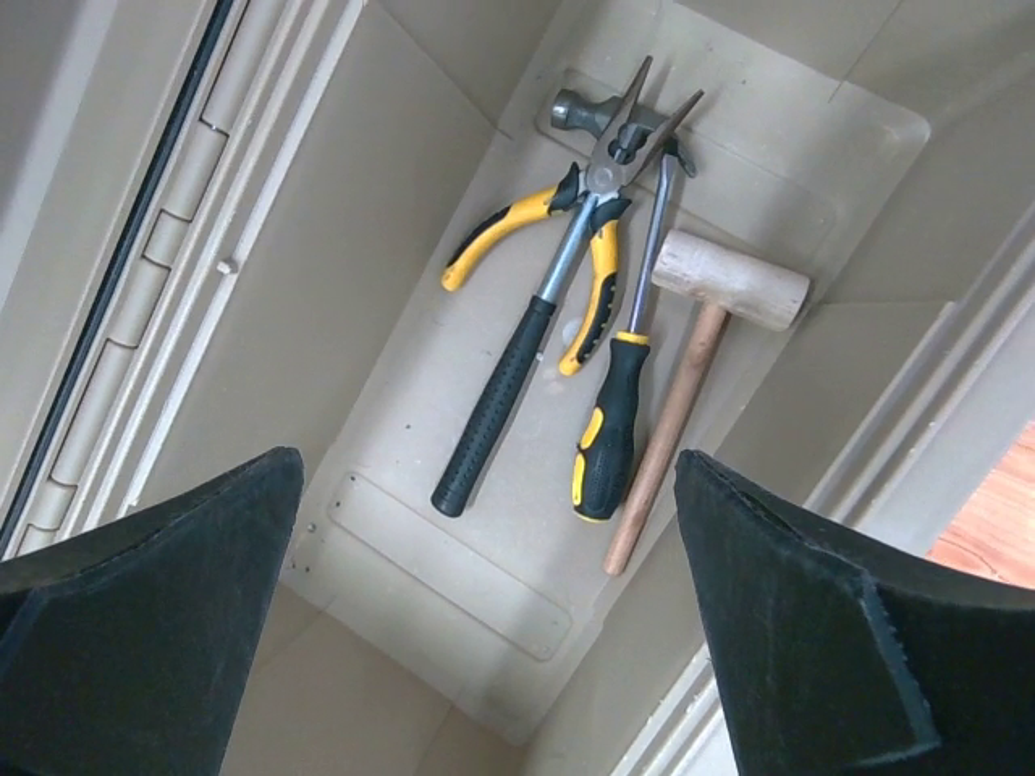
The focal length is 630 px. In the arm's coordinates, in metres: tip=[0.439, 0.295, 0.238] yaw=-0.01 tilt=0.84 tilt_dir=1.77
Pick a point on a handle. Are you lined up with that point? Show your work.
Handle: pixel (709, 324)
Where the gripper would land if lowered straight down: (582, 401)
Offset right in the picture ≈ 0.066 m
Offset up in the picture ≈ 0.042 m
Picture right, in the arm's axes = (cos(yaw), sin(yaw)) = (cos(-0.01), sin(-0.01)) = (1.000, -0.010)
Picture up, in the arm's axes = (-sin(yaw), cos(yaw)) = (0.010, 1.000)
Move = offset right * picture right + offset up * picture up = 0.066 * (1.000, -0.010) + 0.042 * (0.010, 1.000) = (0.066, 0.041) m
New position = tip + move = (0.439, 0.295) + (0.066, 0.041) = (0.505, 0.336) m
Length of the move = sqrt(0.066^2 + 0.041^2) = 0.078 m
Lined up (within 0.02 m)? 0.078 >= 0.02, so no
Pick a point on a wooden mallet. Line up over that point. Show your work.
Wooden mallet: pixel (735, 283)
Where the gripper would land if lowered straight down: (582, 401)
Offset right in the picture ≈ 0.076 m
Offset up in the picture ≈ 0.062 m
Picture right, in the arm's axes = (cos(yaw), sin(yaw)) = (cos(-0.01), sin(-0.01)) = (1.000, -0.010)
Picture up, in the arm's axes = (-sin(yaw), cos(yaw)) = (0.010, 1.000)
Move = offset right * picture right + offset up * picture up = 0.076 * (1.000, -0.010) + 0.062 * (0.010, 1.000) = (0.077, 0.061) m
New position = tip + move = (0.439, 0.295) + (0.077, 0.061) = (0.516, 0.356) m
Length of the move = sqrt(0.077^2 + 0.061^2) = 0.098 m
Already lined up (within 0.02 m)? 0.098 >= 0.02, so no
